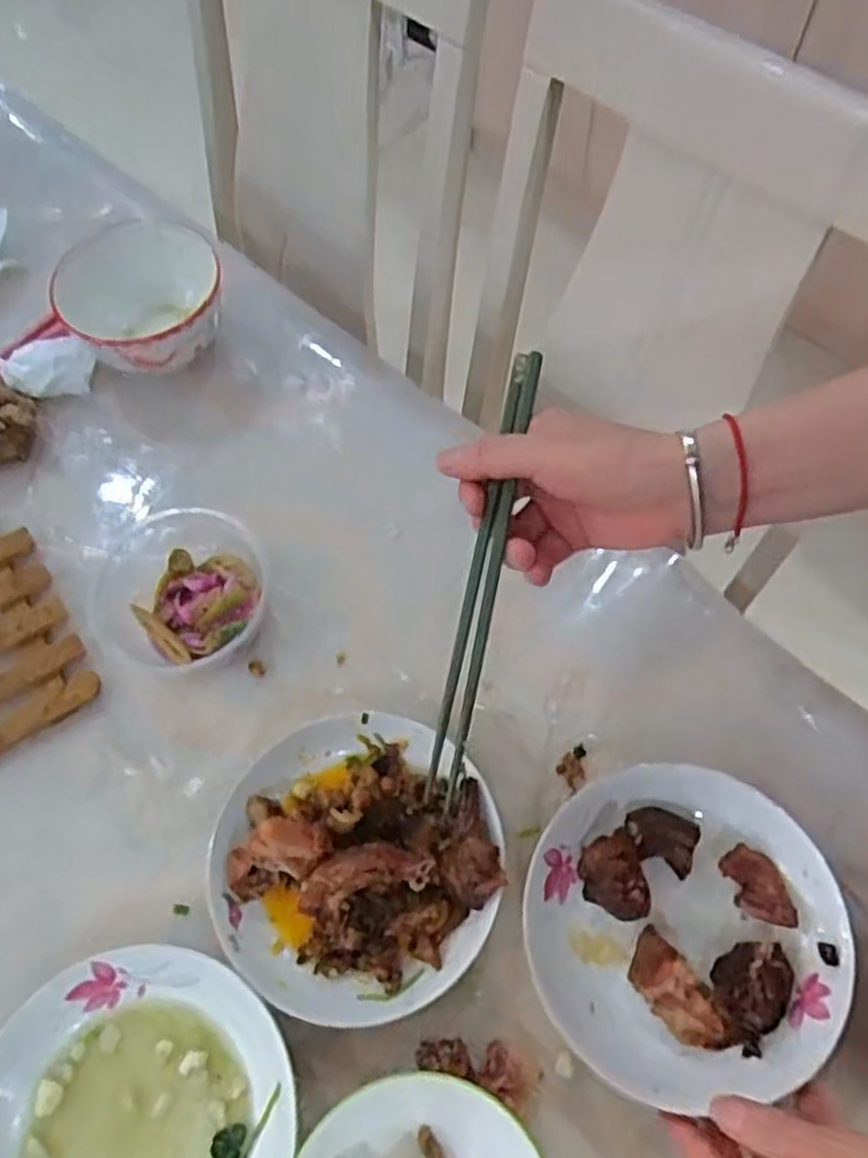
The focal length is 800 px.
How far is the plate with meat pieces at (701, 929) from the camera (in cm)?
44.3
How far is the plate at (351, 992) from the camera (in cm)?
45.9
